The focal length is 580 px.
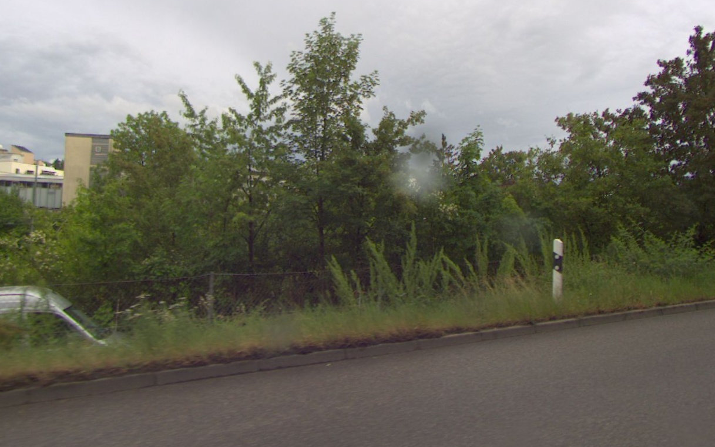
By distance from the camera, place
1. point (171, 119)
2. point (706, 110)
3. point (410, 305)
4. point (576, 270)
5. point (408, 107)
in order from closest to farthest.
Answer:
1. point (410, 305)
2. point (576, 270)
3. point (408, 107)
4. point (706, 110)
5. point (171, 119)

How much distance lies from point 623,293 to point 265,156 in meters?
7.90

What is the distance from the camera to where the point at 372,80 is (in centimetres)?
1517

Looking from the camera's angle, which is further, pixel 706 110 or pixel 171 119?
pixel 171 119

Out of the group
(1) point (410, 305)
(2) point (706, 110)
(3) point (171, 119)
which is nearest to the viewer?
(1) point (410, 305)

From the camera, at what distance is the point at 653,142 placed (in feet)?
60.7

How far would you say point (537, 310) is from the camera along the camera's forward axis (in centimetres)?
818

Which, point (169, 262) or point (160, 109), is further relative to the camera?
point (160, 109)

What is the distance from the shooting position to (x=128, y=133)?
53.6 metres

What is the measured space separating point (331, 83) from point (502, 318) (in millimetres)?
9334

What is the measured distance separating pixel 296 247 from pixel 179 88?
5066 mm

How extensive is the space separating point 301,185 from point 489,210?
184 inches

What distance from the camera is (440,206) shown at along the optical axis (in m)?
14.5

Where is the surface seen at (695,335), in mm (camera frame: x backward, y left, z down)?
(-7732, -4158, 1325)

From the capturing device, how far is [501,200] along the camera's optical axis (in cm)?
1480

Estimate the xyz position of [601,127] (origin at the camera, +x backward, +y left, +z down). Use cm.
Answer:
(-1813, -722, -277)

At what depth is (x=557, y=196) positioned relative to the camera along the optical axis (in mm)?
15189

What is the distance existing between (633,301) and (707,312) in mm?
1065

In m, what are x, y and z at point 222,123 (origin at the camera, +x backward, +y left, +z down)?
(-15.22, 3.63, -2.58)

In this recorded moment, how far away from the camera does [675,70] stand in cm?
1748

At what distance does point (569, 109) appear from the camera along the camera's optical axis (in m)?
17.3

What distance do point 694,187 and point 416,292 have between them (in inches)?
473
